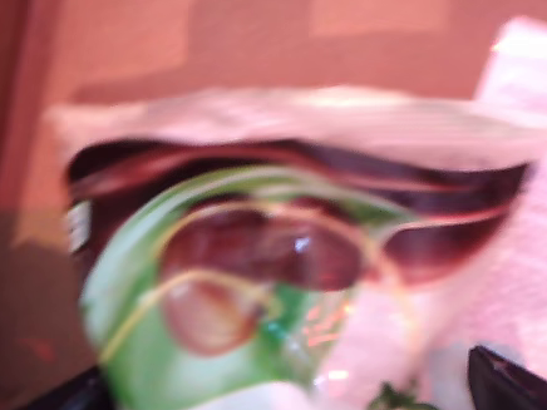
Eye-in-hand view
Tell me the distance from the viewpoint to the surface at (x=428, y=35). Measure in inches.
5.5 inches
How far off is the green-and-white egg bag located at (x=257, y=315) from whoever took this picture? Measure in inches.
4.3 inches
Relative to the camera, is the surface at (x=213, y=52) farther off than the surface at (x=351, y=369)? Yes or no?
Yes
How far away does the surface at (x=197, y=18) sit from the point where this was shot? Measure in inches.
5.7 inches
